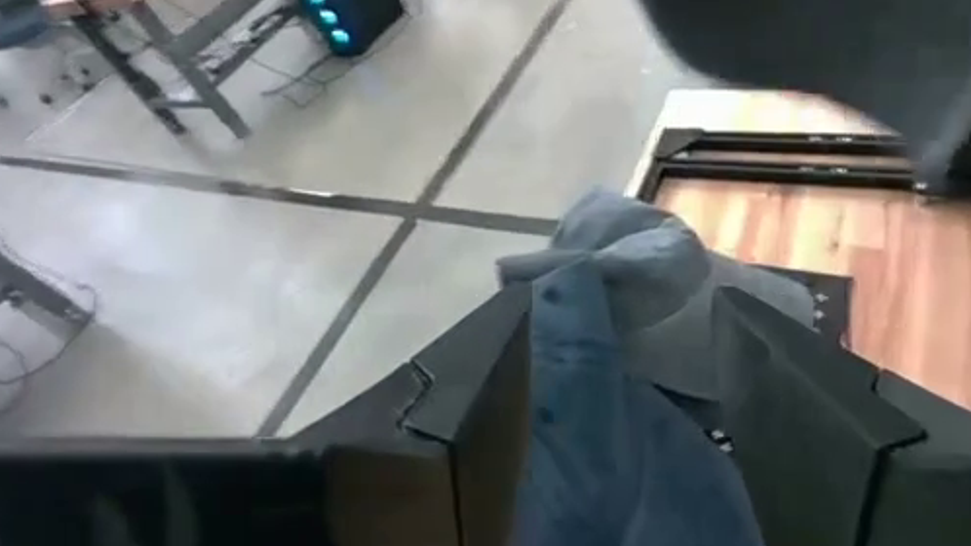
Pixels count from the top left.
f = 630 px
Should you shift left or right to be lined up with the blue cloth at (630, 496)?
The answer is right.
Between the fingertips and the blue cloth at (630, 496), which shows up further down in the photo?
In the photo, the blue cloth at (630, 496) appears further down.
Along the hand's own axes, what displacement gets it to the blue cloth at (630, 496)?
You'd move 2.4 cm right, 21.1 cm down and 18.0 cm forward.
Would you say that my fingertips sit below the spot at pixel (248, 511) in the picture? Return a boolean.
False.
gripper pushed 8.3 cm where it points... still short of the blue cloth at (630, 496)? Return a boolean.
true
